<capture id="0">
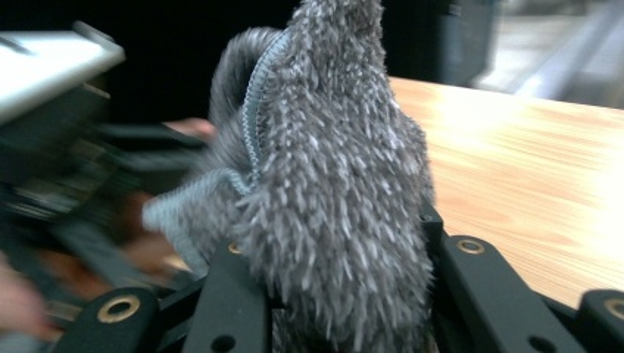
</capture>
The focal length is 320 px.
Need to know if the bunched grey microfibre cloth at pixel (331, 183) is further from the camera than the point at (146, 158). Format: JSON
{"result": false}

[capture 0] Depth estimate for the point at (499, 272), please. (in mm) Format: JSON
{"result_mm": 64}

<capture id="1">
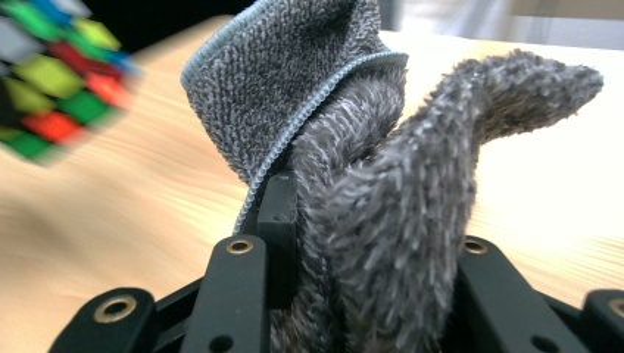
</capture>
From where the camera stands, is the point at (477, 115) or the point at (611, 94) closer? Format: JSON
{"result": "point at (477, 115)"}

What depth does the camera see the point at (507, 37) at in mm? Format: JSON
{"result_mm": 1366}

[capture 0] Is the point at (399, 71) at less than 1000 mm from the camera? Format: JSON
{"result": false}

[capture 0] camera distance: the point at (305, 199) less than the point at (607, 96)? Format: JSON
{"result": true}

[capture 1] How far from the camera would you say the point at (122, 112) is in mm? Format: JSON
{"result_mm": 397}

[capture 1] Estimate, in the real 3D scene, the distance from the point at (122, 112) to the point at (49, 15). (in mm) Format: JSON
{"result_mm": 258}

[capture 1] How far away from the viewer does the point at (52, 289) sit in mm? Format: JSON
{"result_mm": 214}

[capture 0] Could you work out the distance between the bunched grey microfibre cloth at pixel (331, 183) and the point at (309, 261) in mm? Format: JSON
{"result_mm": 17}

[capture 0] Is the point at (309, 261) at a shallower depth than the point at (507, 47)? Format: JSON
{"result": true}

